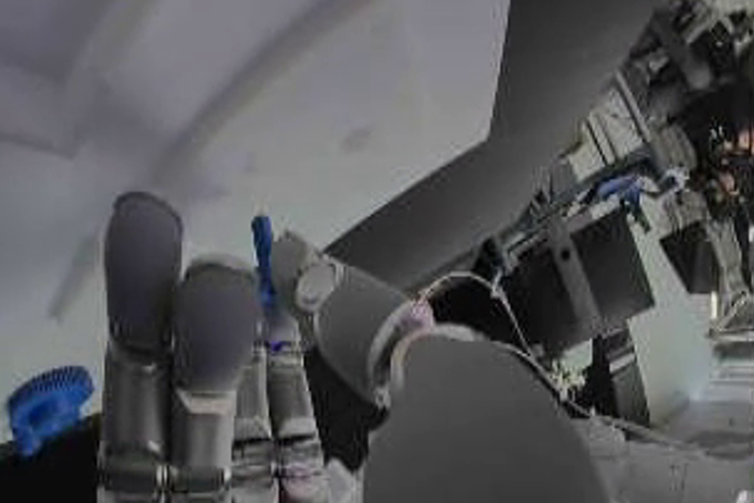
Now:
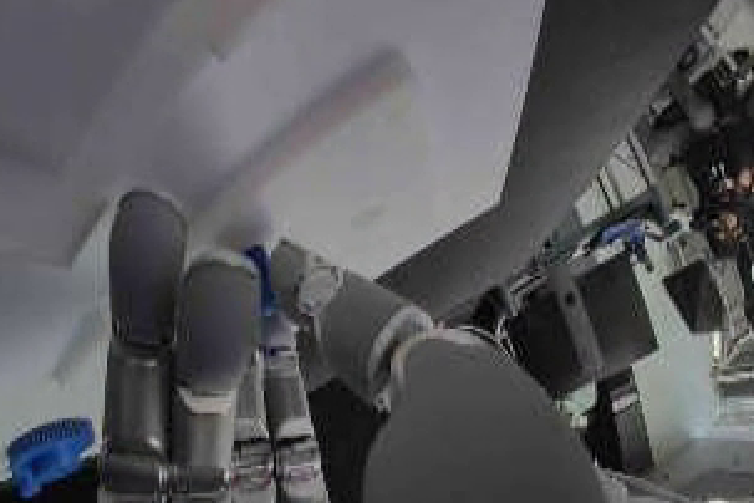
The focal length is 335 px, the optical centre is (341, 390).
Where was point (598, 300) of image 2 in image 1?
[594, 256]
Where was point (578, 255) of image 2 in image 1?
[573, 211]
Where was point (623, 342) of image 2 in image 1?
[620, 298]
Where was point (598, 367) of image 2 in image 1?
[595, 322]
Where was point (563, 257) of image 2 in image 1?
[558, 213]
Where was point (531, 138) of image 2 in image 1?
[516, 68]
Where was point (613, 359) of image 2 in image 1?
[610, 315]
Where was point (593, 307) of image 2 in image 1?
[589, 264]
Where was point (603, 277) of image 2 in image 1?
[599, 234]
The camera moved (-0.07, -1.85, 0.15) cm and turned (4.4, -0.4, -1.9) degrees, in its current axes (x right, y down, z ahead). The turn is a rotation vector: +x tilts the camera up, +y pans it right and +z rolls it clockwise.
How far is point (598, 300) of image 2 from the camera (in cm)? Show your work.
Same point in image 1: (594, 256)
Lens distortion: too large to triangulate
Depth by eye ≈ 91.3 cm
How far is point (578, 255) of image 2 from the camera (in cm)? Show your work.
Same point in image 1: (573, 211)
Lens distortion: too large to triangulate
Depth by eye ≈ 98.7 cm
